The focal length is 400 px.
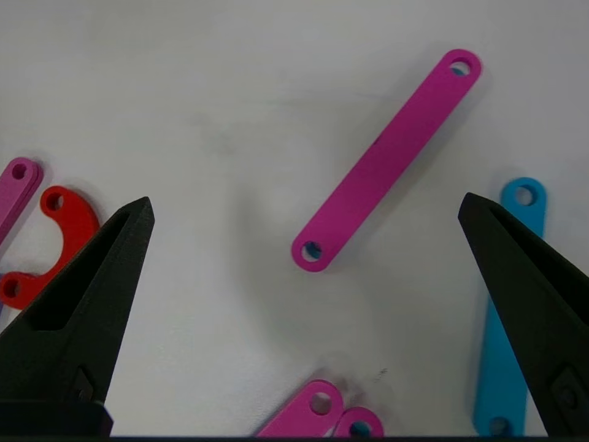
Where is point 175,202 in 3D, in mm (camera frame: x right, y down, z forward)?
(-63, -10, 209)

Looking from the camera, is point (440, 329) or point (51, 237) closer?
point (440, 329)

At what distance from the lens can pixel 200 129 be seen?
0.216 meters

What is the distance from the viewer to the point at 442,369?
7.24 inches

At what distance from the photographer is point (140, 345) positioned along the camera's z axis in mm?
194

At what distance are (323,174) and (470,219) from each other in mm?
96

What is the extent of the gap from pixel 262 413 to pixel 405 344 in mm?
74

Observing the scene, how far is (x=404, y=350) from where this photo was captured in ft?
0.612

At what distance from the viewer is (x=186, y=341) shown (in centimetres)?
19.4

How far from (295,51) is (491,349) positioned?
0.178 meters

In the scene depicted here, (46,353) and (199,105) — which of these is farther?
(199,105)

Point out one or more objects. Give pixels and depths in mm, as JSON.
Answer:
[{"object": "loose pink strip", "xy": [386, 160], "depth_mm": 193}]

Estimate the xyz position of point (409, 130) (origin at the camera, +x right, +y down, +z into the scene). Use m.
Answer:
(0.055, -0.043, 0.194)

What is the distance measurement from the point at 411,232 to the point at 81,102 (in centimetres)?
19.7

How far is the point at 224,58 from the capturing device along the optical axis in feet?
0.737

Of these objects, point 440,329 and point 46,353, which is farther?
point 440,329

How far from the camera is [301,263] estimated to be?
0.616 feet

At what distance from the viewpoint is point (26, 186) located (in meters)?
0.211
